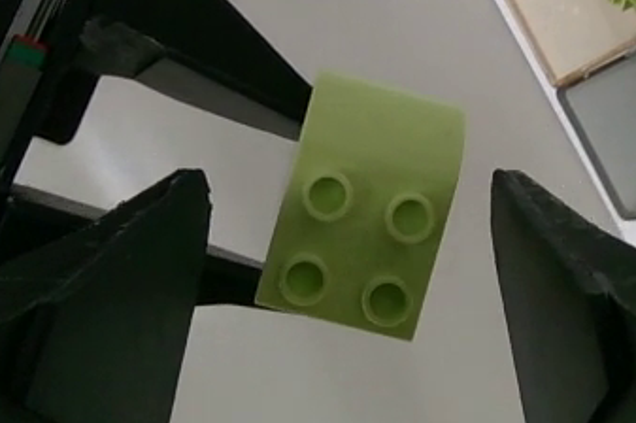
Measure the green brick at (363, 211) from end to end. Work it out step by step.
Physical size ~ 4.6 cm
Edge pixels: (334, 321), (396, 91)
Apparent size = sqrt((396 - 334)**2 + (321 - 91)**2) = 238 px
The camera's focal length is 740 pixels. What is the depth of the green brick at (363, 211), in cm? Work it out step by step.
Distance from the camera = focal length * physical size / apparent size = 740 * 4.6 / 238 = 14.3 cm
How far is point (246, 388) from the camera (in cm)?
57.1
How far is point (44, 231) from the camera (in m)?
0.148
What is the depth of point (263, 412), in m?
0.569
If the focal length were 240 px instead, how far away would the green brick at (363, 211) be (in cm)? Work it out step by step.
Distance from the camera = focal length * physical size / apparent size = 240 * 4.6 / 238 = 4.6 cm
